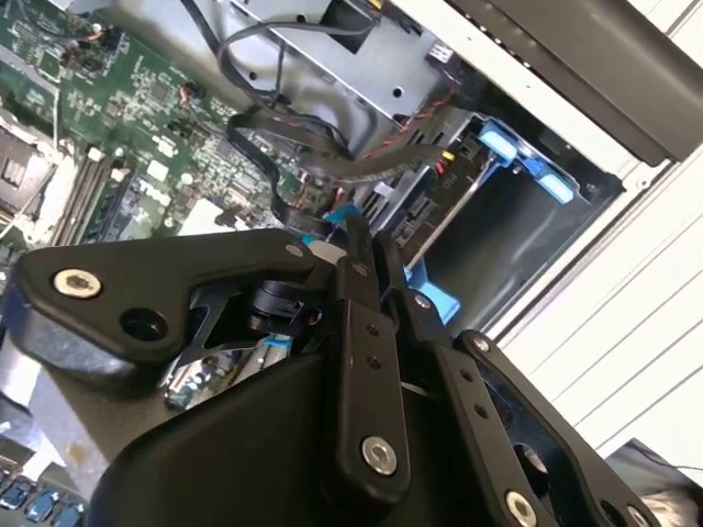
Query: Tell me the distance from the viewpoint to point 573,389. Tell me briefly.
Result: The camera is 40.8 cm from point 573,389.
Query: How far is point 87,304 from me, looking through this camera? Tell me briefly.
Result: Approximately 6.8 cm.
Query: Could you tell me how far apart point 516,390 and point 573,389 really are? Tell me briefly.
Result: I get 36.0 cm.
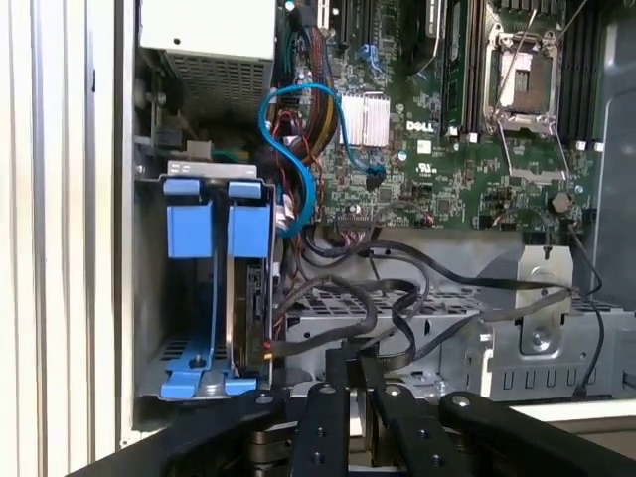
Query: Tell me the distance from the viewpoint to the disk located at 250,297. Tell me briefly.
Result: The camera is 21.2 cm from the disk located at 250,297.
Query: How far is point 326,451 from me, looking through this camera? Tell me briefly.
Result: Approximately 8.1 cm.
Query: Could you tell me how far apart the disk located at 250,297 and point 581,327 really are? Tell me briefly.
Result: I get 26.9 cm.
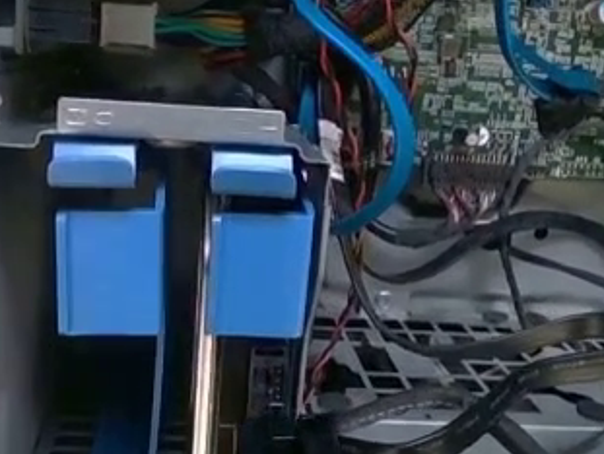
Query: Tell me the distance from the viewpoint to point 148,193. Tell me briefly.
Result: The camera is 15.3 cm from point 148,193.
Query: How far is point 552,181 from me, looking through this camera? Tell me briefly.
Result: Approximately 31.8 cm.
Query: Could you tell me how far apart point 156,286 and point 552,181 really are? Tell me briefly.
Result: I get 21.1 cm.
